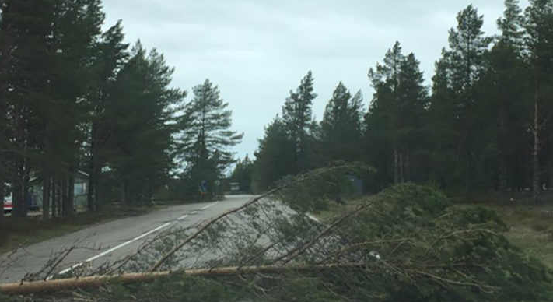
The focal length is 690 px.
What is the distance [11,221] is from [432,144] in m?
43.7

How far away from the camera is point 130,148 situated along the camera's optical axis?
50361mm

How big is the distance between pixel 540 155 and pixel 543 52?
666 inches

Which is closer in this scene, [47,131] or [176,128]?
[47,131]

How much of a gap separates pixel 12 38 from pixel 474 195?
39422mm

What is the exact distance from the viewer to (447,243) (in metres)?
10.9

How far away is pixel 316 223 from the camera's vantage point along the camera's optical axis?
38.5ft

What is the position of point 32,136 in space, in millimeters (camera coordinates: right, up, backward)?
(-11263, 662, -31987)

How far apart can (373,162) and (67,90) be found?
2013 inches

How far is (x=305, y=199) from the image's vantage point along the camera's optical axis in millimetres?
12609

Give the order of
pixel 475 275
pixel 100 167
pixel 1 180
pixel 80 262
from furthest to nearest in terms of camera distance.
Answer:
pixel 100 167
pixel 1 180
pixel 80 262
pixel 475 275

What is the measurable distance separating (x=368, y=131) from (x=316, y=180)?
6592cm

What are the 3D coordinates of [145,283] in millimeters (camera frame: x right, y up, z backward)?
(-2064, -2083, -10868)

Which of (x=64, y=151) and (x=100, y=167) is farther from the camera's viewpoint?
(x=100, y=167)

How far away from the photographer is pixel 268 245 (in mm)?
11580

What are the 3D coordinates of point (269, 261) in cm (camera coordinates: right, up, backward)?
(-11, -180, -1126)

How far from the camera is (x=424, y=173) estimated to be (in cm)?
7293

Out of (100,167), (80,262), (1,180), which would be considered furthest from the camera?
(100,167)

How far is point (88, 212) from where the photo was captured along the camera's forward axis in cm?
4751

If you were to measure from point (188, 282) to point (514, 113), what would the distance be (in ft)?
174

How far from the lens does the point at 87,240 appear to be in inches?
925

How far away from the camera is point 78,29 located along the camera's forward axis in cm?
3457

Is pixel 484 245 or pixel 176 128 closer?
pixel 484 245
